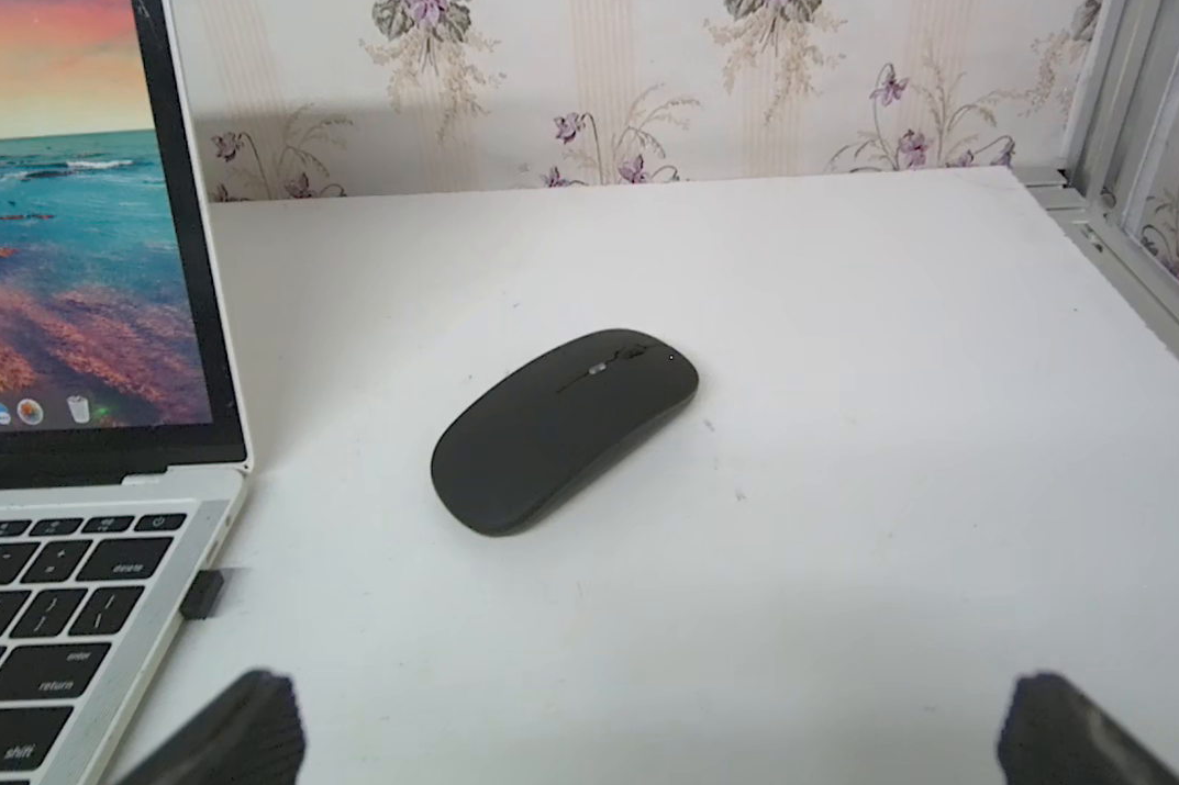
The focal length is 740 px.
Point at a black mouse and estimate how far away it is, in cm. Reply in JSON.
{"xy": [558, 419], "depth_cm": 28.4}
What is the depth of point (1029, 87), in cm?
47.7
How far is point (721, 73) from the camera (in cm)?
47.2
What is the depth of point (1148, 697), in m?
0.209
